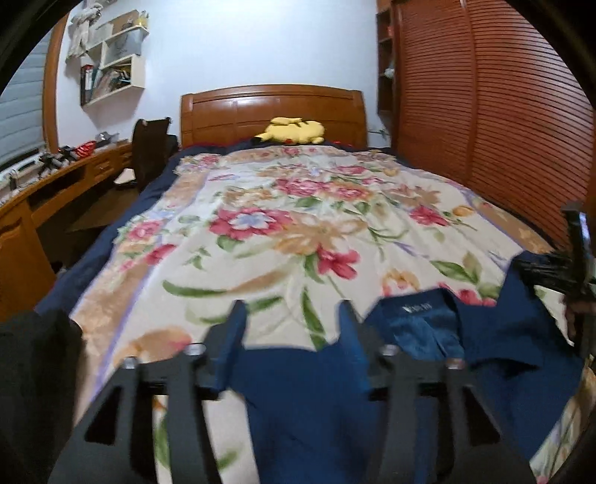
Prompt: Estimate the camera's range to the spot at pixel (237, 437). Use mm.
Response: Depth: 157 mm.

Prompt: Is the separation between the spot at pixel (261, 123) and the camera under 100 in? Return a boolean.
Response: true

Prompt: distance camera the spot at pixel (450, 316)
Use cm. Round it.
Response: That's 25 cm.

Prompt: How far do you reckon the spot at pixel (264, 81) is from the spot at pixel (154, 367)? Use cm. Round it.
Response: Roughly 177 cm.

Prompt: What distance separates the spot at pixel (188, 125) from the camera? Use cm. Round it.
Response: Close to 132 cm.

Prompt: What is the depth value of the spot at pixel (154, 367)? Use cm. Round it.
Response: About 7 cm from the camera.

